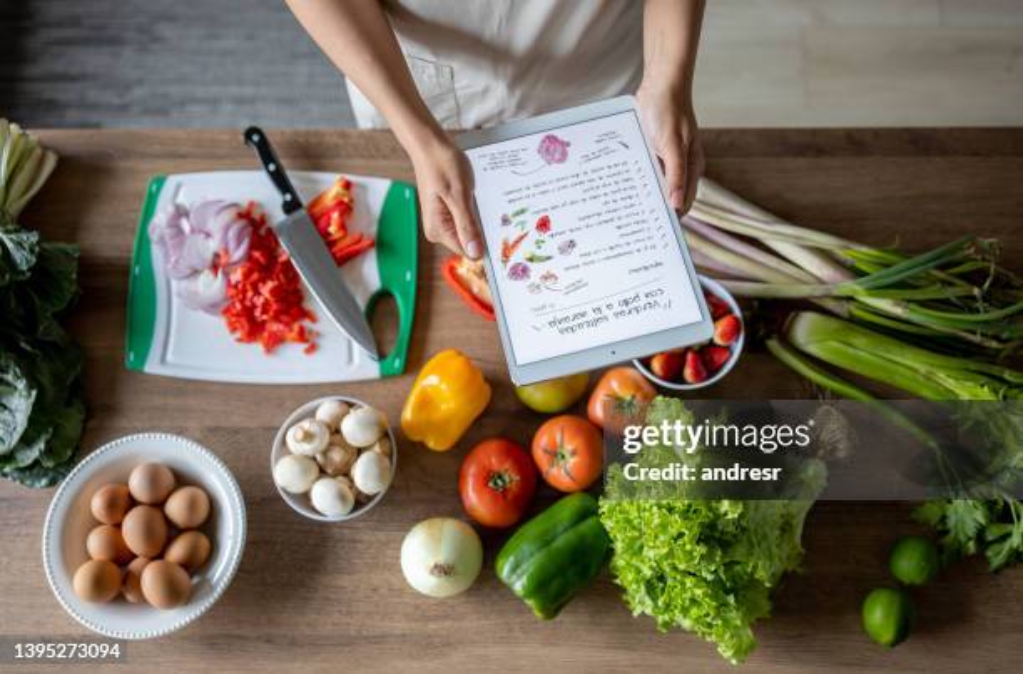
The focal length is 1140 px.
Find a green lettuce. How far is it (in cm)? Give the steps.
Position in the image: (701, 546)
Opposite edges: (610, 475), (768, 602)
Apparent size = √((768 - 610)² + (602 - 475)²) = 203 px
Real size ≈ 20.0 cm
Distance from the camera = focal length × real size / apparent size = 1140 × 20.0 / 203 = 112.3 cm
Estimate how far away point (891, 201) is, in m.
1.377
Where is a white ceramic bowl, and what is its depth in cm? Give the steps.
Position in the image: (81, 522)
Opposite edges: (61, 604), (223, 462)
Apparent size = √((223 - 61)² + (604 - 462)²) = 215 px
Real size ≈ 23.0 cm
Distance from the camera = focal length × real size / apparent size = 1140 × 23.0 / 215 = 122.0 cm
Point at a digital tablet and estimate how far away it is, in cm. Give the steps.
Position in the image: (582, 241)
Opposite edges: (542, 117), (619, 362)
Apparent size = √((619 - 542)² + (362 - 117)²) = 257 px
Real size ≈ 25.7 cm
Distance from the camera = focal length × real size / apparent size = 1140 × 25.7 / 257 = 114.0 cm
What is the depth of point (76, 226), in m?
1.384
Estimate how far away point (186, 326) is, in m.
1.333
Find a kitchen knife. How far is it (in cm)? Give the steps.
Position in the image: (311, 251)
Opposite edges: (248, 129), (373, 358)
Apparent size = √((373 - 248)² + (358 - 129)²) = 261 px
Real size ≈ 30.1 cm
Distance from the camera = focal length × real size / apparent size = 1140 × 30.1 / 261 = 131.5 cm
